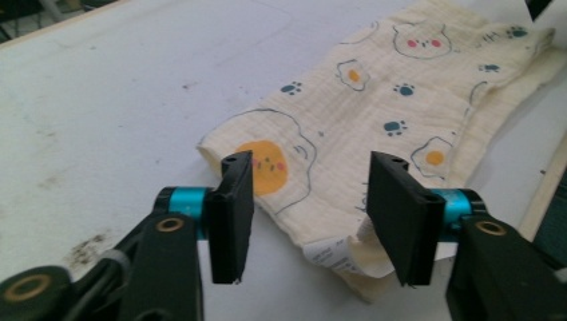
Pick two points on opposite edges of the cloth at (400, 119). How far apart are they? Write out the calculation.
Physical span ≈ 14.1 cm
Edges: (323, 58), (469, 175)
Apparent span = sqrt((469 - 323)^2 + (175 - 58)^2) = 187 px
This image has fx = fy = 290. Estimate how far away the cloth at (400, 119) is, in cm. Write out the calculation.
Distance = focal length * physical span / apparent span = 290 * 14.1 / 187 = 21.9 cm
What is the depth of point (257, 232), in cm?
16.8
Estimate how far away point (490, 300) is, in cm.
5.5
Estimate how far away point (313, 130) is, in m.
0.202
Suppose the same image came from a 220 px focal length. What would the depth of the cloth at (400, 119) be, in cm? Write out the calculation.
Distance = focal length * physical span / apparent span = 220 * 14.1 / 187 = 16.6 cm
